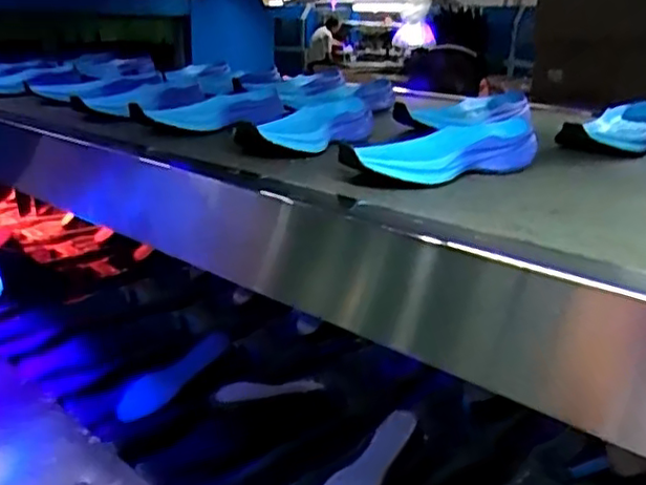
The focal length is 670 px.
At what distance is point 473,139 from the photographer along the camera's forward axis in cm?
70.6

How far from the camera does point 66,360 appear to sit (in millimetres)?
1196

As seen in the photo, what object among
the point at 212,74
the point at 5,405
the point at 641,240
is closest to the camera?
the point at 641,240

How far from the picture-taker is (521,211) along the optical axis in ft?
1.84

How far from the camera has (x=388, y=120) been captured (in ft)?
3.62

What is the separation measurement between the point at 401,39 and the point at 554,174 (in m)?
0.96

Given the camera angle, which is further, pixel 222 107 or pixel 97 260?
pixel 97 260

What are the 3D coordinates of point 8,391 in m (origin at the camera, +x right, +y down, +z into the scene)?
(-0.484, 0.229, 1.025)

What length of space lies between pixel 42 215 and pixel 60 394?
0.89 meters

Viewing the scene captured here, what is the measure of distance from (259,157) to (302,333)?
2.125 ft

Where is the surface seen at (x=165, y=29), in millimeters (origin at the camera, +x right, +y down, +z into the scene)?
(-461, -620, 1950)

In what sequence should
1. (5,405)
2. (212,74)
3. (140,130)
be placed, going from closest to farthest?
1. (140,130)
2. (5,405)
3. (212,74)

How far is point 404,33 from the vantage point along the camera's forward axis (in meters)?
1.57

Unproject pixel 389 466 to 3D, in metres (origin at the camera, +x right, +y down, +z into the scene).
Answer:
(0.092, 0.308, 0.926)

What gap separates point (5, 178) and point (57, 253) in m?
0.90

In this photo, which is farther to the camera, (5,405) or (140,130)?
(5,405)

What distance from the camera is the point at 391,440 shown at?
3.102 ft

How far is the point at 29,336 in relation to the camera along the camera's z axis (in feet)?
4.33

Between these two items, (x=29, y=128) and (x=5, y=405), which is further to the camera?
(x=5, y=405)

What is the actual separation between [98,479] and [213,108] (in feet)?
1.71

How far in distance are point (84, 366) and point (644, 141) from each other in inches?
37.80

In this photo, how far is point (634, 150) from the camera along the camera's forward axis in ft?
2.74

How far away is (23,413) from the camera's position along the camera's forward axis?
3.264ft
